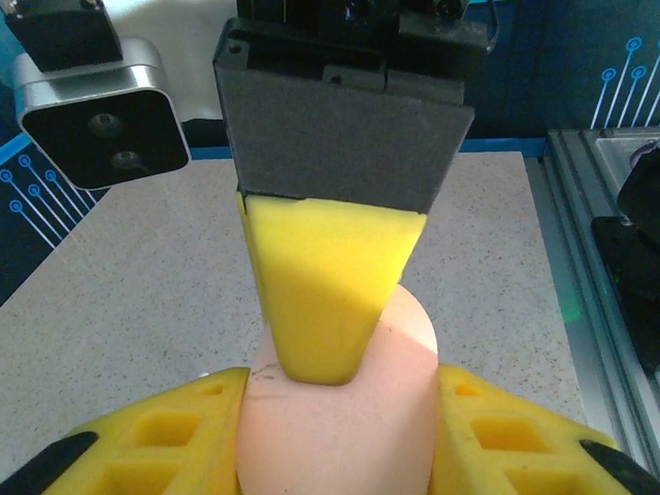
From the camera's viewpoint, the farther of the peach pebble-shaped plastic charging case at column 407, row 341 and the spot at pixel column 597, row 222 is the spot at pixel column 597, row 222.
In camera coordinates, the spot at pixel column 317, row 251 has a depth of 0.075 m.
Taking depth into account, the peach pebble-shaped plastic charging case at column 407, row 341 and the spot at pixel column 368, row 220 are 0.030 m apart.
